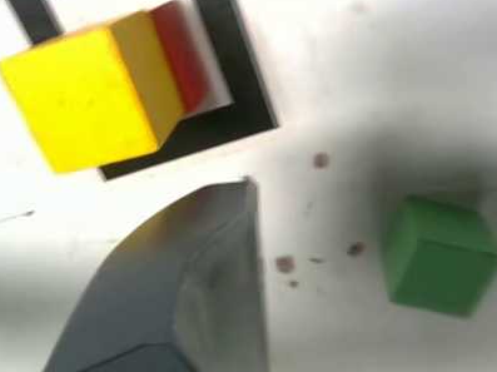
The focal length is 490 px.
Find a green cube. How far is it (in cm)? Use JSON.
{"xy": [437, 254], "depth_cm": 21.9}
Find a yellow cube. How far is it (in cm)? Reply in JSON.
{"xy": [90, 92], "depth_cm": 15.0}
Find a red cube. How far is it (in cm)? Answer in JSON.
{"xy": [183, 54], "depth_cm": 20.1}
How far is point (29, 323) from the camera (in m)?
0.322
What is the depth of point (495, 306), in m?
0.279
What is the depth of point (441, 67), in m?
0.213
